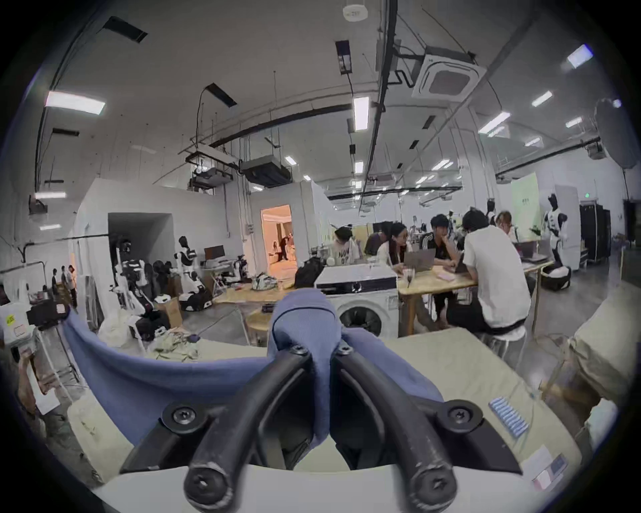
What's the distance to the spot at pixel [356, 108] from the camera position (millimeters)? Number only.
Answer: 2738
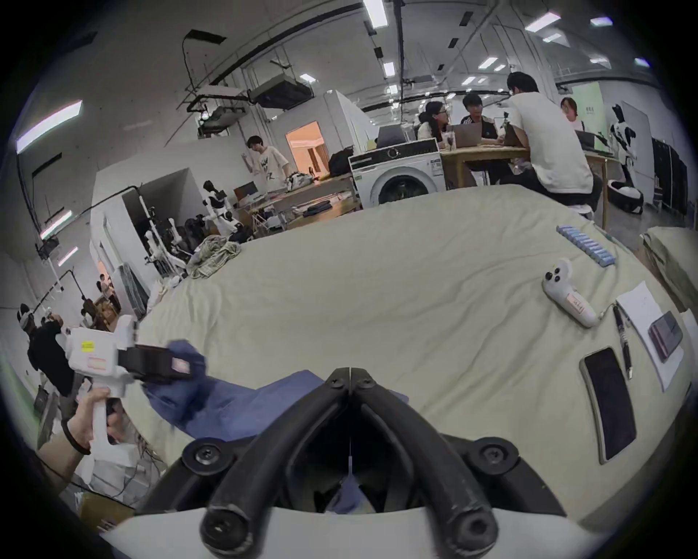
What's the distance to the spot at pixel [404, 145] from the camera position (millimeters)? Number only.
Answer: 1081
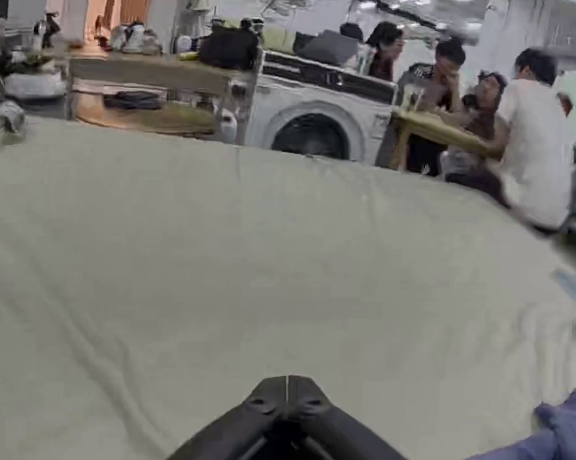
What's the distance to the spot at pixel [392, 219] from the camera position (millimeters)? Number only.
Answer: 758
